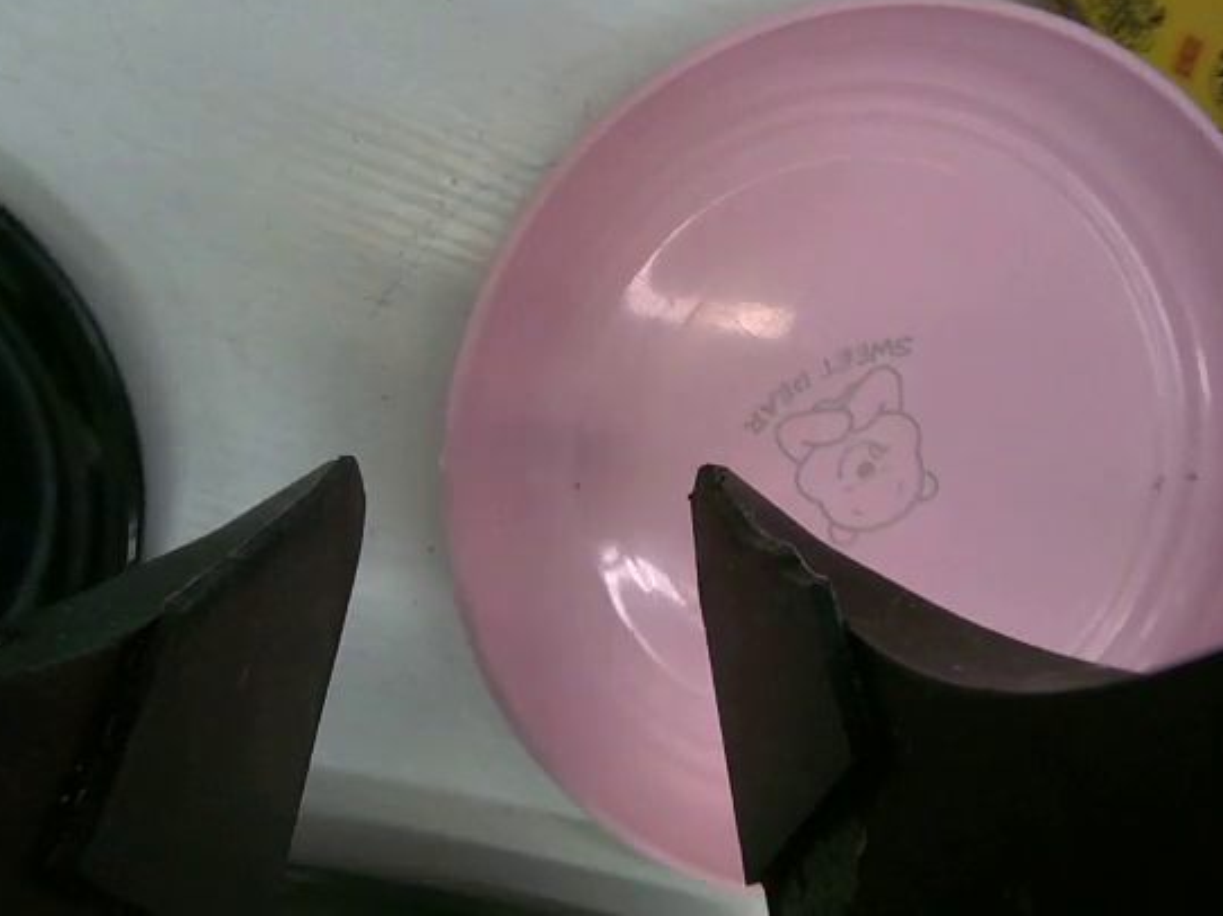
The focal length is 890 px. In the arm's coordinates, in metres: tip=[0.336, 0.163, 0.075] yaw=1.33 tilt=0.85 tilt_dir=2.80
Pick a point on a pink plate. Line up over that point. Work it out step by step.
Pink plate: at (856, 353)
Spot straight below the gripper: (506, 447)
Gap right in the picture: about 0.087 m
Gap up in the picture: about 0.022 m
Picture right, in the arm's axes = (cos(yaw), sin(yaw)) = (cos(1.33), sin(1.33)) = (0.238, 0.971)
Picture up, in the arm's axes = (-sin(yaw), cos(yaw)) = (-0.971, 0.238)
Move = gap right * picture right + gap up * picture up = 0.087 * (0.238, 0.971) + 0.022 * (-0.971, 0.238) = (-0.001, 0.090) m
New position = tip + move = (0.336, 0.163) + (-0.001, 0.090) = (0.335, 0.253) m
Length of the move = sqrt((-0.001)^2 + 0.090^2) = 0.090 m
Lined up before moving (within 0.02 m)? 0.090 >= 0.02, so no
